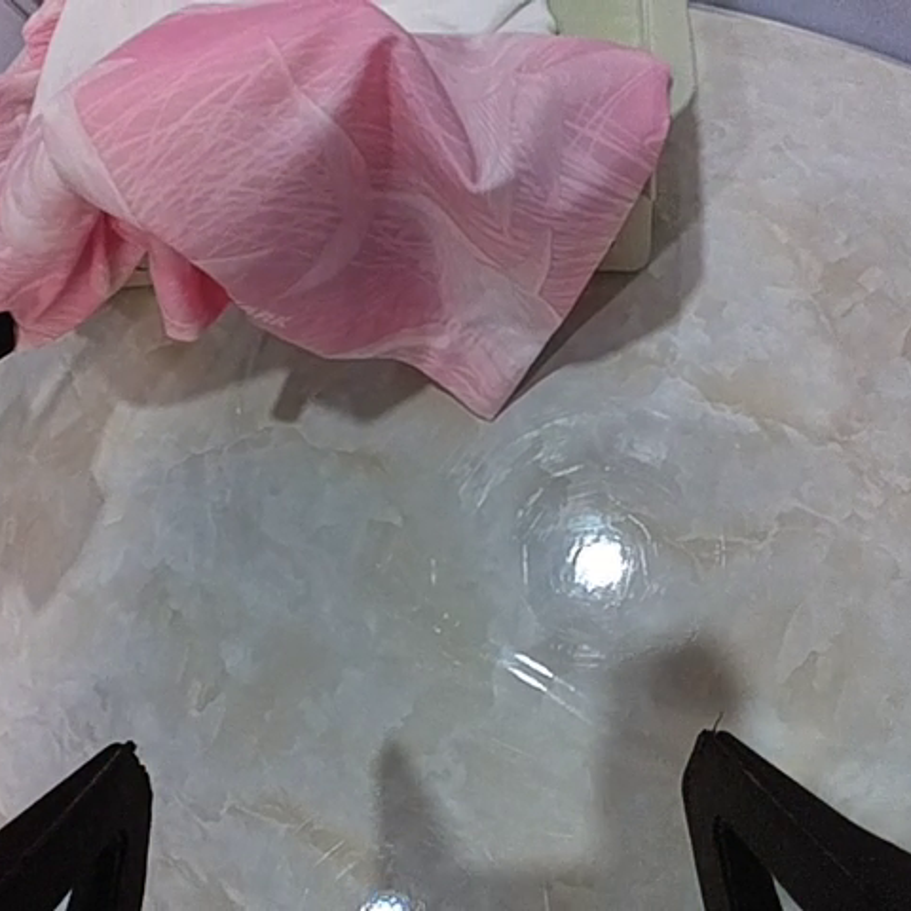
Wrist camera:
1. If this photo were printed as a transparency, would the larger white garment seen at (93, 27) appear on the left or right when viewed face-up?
left
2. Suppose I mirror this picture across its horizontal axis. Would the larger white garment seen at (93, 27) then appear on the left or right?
left
